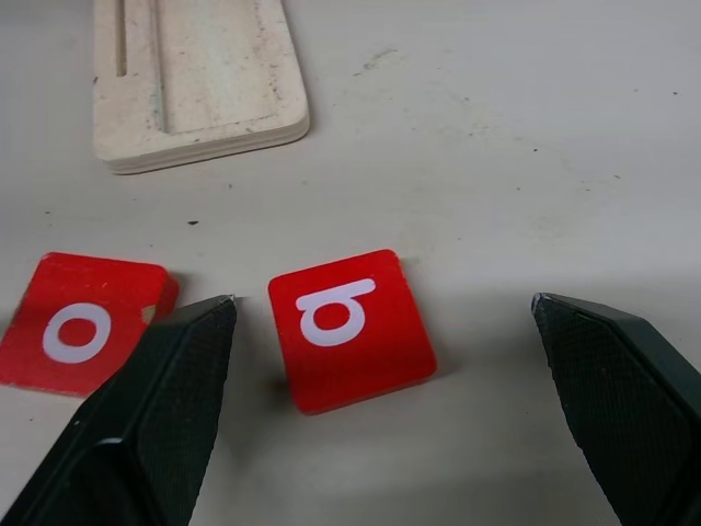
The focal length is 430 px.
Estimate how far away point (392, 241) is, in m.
0.111
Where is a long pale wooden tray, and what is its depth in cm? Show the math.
Location: (198, 77)
Endpoints: (94, 87), (302, 87)
Apparent size = 302 - 94 = 208 px
True size: about 6.1 cm
Distance from the camera = focal length * true size / apparent size = 430 * 6.1 / 208 = 12.6 cm
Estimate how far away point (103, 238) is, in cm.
11.3
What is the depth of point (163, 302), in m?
0.097
